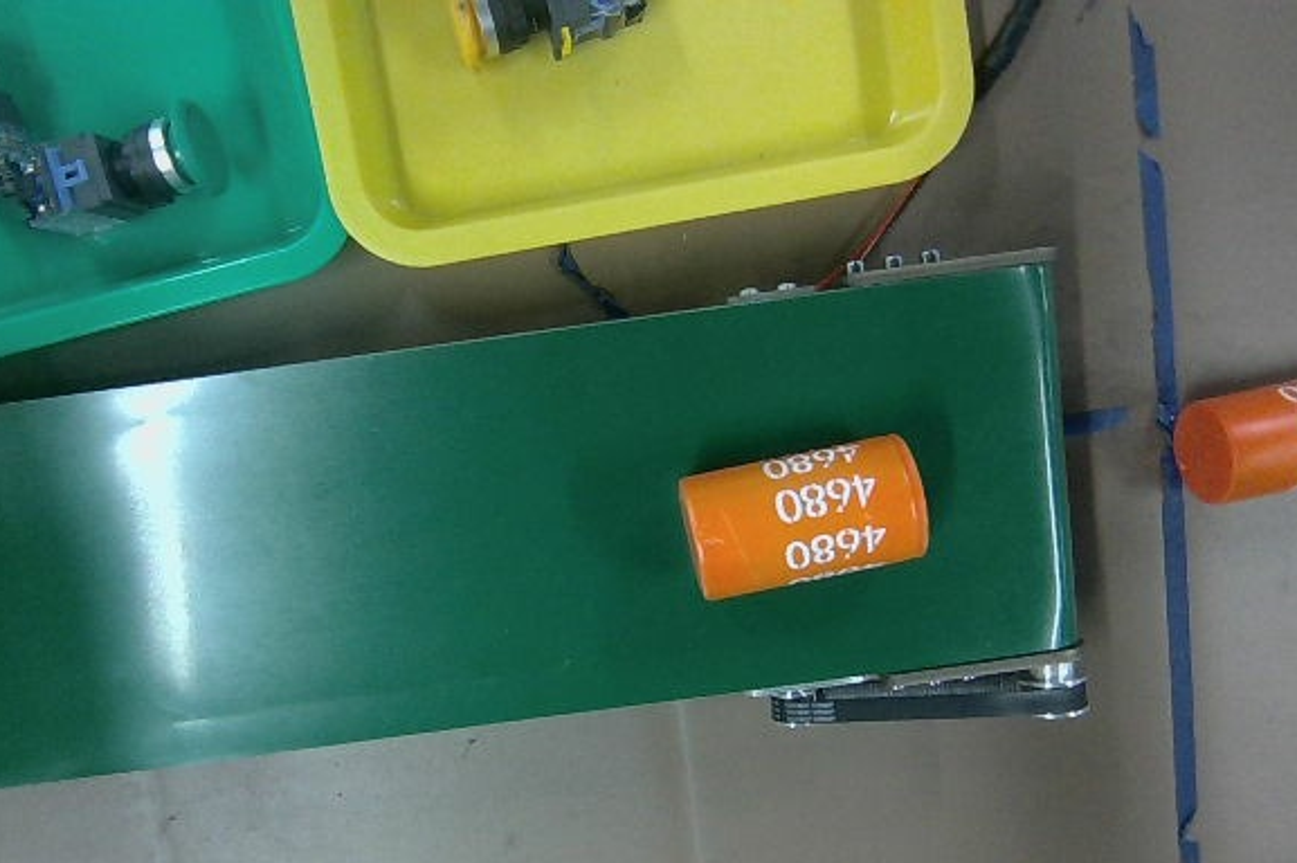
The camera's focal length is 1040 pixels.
how wide the orange cylinder located at (830, 511) is? (in centimeters) Tell me briefly.
Approximately 4.7 centimeters.
Along its longest axis, how long is the orange cylinder located at (830, 511)? (in centimeters) Tell me briefly.
8.5 centimeters, roughly.
How far does the orange cylinder located at (830, 511) lie from the point of view of this shot? (in centimeters) Tell me briefly.
Approximately 37.1 centimeters.
